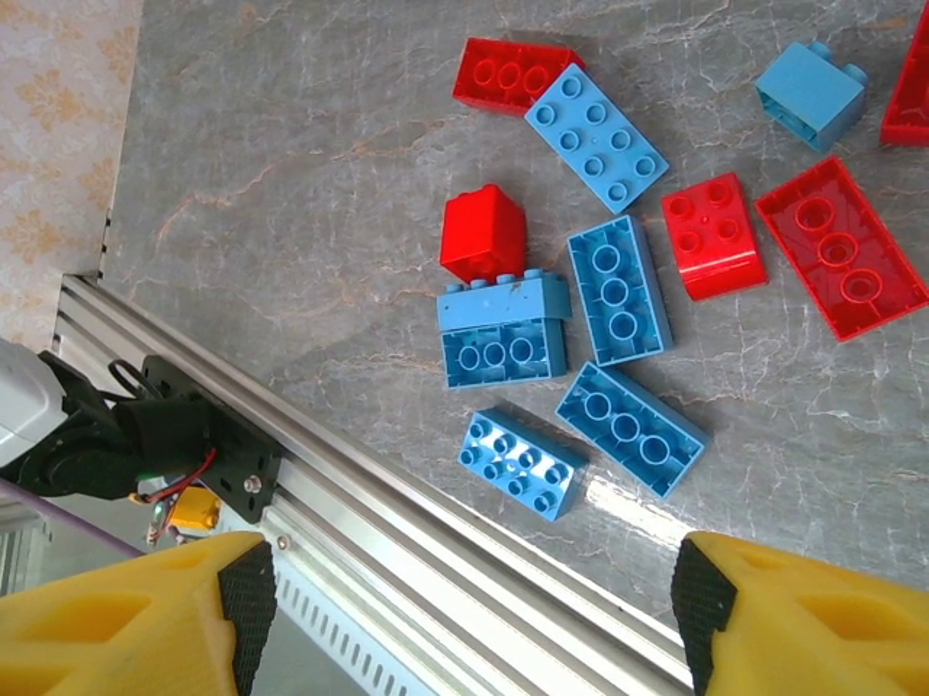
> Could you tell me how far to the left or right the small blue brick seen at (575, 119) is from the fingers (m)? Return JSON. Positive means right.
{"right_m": 0.05}
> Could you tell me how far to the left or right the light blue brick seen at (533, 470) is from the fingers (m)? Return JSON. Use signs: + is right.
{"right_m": 0.03}
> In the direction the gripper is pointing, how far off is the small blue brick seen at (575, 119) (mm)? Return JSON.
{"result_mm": 207}
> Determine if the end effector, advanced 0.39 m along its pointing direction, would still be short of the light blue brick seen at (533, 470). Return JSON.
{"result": false}
